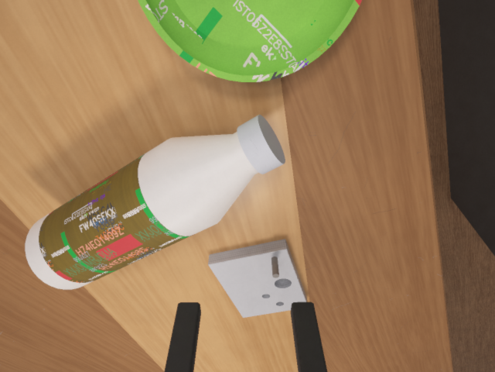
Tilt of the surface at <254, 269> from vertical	90 degrees
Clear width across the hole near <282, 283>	0.6 in
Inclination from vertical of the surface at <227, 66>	31 degrees
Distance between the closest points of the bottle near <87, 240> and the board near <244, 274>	2.5 in
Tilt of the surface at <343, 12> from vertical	27 degrees
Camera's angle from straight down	40 degrees
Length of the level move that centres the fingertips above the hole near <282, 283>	5.7 in
